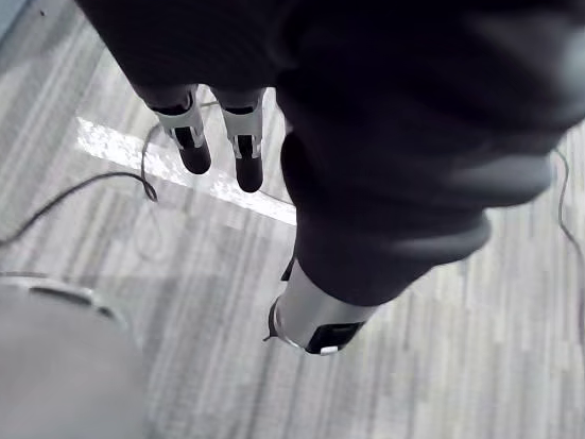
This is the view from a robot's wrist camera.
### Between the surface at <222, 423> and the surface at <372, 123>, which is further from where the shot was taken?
The surface at <222, 423>

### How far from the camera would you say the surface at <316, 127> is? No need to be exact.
7 centimeters

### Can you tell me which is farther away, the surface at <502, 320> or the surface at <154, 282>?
The surface at <502, 320>

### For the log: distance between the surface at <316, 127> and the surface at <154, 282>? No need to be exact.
58 centimeters

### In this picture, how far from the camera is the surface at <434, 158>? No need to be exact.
6 centimeters

